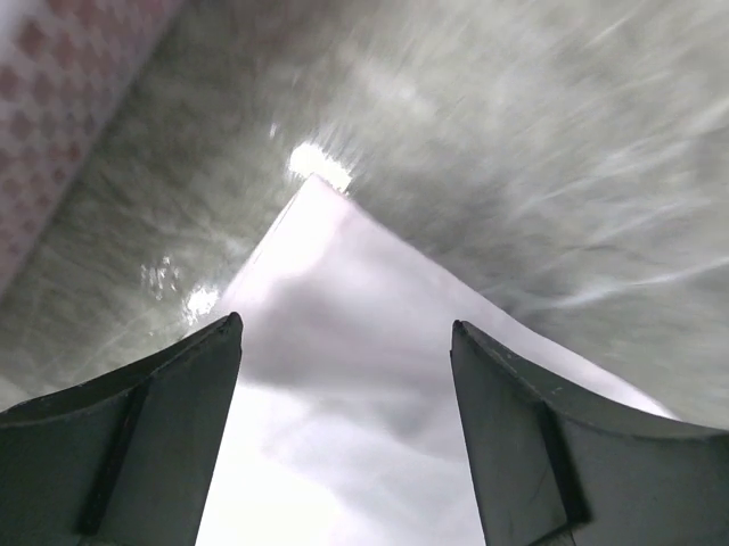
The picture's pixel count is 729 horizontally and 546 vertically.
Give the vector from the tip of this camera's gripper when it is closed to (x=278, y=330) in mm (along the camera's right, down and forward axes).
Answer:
(-28, 4, 28)

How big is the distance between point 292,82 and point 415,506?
17.7 cm

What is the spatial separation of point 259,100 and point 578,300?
5.59 inches

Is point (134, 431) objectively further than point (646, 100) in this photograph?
No

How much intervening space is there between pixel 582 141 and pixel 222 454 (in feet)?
0.619

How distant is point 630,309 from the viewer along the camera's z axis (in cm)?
17.0

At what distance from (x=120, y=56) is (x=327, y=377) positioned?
132mm

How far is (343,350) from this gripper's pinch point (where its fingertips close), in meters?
0.031

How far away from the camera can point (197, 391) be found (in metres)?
0.112

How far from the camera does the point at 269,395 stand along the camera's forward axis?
0.598 feet

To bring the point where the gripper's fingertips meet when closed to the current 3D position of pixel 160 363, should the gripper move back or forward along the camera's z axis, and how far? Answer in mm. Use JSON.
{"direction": "back", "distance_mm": 48}

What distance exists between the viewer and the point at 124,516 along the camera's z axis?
80 mm

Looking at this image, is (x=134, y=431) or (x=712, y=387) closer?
(x=134, y=431)

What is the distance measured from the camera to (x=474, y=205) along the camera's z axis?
0.546 ft

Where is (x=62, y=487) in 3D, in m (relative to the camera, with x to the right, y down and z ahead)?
(-0.043, 0.030, 0.063)

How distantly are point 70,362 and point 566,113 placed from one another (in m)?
0.219

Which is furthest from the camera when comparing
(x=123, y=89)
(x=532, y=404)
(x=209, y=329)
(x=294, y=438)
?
(x=294, y=438)

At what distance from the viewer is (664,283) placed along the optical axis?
0.168 m

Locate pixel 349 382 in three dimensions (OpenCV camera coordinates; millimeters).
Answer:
(-6, 43, 180)

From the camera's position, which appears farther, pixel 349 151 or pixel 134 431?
pixel 349 151

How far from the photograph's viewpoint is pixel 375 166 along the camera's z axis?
16.6cm

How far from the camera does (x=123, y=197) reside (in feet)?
0.563

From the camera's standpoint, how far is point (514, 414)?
88 mm

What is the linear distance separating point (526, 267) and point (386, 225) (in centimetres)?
5.6

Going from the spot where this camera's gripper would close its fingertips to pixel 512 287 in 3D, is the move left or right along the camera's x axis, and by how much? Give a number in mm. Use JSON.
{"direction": "right", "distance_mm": 63}

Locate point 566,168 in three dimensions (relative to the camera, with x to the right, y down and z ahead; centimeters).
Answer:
(7.5, -3.9, 16.3)

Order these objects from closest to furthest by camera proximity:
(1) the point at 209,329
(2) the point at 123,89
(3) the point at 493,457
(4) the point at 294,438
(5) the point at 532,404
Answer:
(5) the point at 532,404 → (3) the point at 493,457 → (1) the point at 209,329 → (2) the point at 123,89 → (4) the point at 294,438
